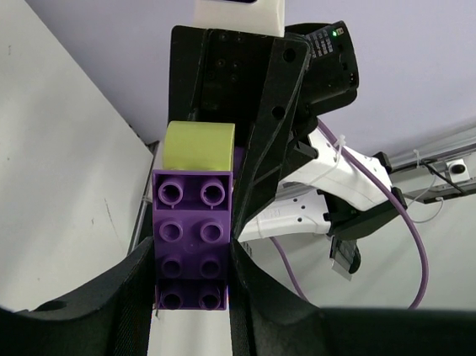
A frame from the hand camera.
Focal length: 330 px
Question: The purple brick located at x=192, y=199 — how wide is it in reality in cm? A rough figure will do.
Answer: 3 cm.

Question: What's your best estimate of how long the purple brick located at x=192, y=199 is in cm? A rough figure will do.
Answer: 6 cm.

